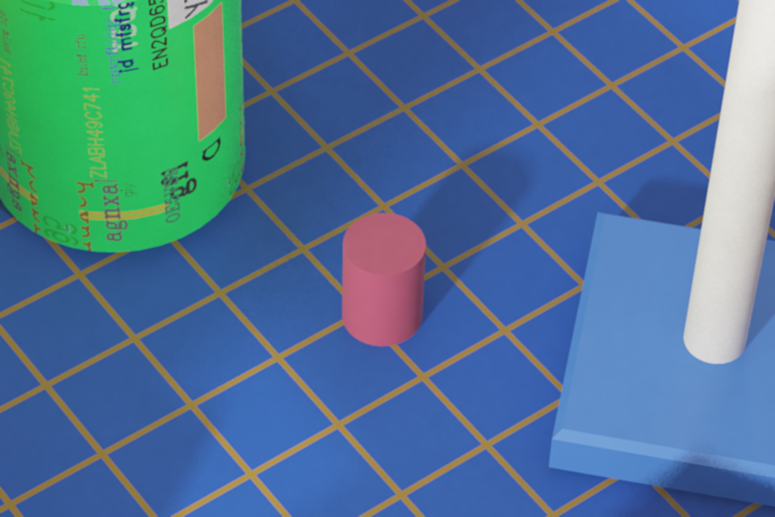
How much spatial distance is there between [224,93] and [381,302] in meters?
0.064

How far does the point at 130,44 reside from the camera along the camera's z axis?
614 mm

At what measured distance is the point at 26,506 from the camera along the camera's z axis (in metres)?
0.622

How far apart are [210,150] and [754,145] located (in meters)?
0.147

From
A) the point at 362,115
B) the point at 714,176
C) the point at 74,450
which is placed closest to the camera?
the point at 714,176

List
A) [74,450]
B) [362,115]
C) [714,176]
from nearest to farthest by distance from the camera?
[714,176] < [74,450] < [362,115]

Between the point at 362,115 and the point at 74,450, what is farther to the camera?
the point at 362,115

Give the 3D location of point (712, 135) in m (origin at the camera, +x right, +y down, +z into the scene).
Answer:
(0.087, -0.033, 0.707)

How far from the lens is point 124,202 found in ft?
2.143

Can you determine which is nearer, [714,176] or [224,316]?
[714,176]

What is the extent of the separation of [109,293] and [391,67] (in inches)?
4.28

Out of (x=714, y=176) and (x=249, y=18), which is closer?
(x=714, y=176)

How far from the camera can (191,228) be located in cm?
67.1

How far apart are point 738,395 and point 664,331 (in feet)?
0.083

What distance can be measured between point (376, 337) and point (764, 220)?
0.107 meters

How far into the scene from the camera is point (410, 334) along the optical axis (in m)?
0.658

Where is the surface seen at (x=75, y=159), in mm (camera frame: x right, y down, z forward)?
(-76, -24, 642)

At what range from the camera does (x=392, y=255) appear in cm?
64.0

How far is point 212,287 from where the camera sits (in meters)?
0.668

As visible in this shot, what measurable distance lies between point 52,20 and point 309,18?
0.450 feet

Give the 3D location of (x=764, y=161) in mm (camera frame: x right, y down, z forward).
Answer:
(83, -21, 583)

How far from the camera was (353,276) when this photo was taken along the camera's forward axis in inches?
25.25

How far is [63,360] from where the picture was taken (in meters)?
0.651
